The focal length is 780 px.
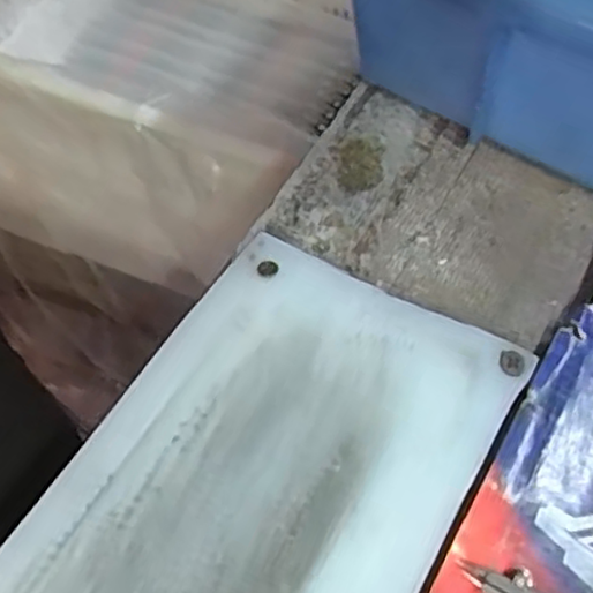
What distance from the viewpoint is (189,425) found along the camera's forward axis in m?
0.22

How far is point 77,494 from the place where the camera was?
0.21 meters

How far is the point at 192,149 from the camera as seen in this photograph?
1.545 ft

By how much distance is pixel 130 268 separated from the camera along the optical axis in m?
0.70

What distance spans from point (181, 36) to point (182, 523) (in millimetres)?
690

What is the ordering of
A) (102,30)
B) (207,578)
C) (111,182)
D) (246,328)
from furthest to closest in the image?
(102,30), (111,182), (246,328), (207,578)

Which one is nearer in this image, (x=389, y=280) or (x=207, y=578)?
(x=207, y=578)

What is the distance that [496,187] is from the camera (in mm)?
257

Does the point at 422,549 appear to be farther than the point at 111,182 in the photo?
No

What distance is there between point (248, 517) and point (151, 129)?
0.32 metres

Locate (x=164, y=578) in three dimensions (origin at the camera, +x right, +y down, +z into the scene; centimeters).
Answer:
(-3.1, 6.8, 19.8)

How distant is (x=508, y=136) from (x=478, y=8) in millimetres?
61

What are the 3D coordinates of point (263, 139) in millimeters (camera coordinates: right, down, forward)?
(-19, -94, 463)

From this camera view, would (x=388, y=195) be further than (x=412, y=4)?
Yes

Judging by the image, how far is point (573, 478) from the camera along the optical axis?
20.7cm

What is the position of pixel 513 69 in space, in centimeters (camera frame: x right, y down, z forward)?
(6.1, -6.4, 21.3)

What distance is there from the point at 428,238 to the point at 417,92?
0.05 m

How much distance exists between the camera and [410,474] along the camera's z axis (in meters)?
0.20

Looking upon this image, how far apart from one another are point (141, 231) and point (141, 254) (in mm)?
43

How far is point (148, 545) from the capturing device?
0.20 m

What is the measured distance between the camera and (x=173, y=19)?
81.7cm

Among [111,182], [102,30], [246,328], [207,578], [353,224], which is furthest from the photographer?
[102,30]

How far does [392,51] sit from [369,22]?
12 mm
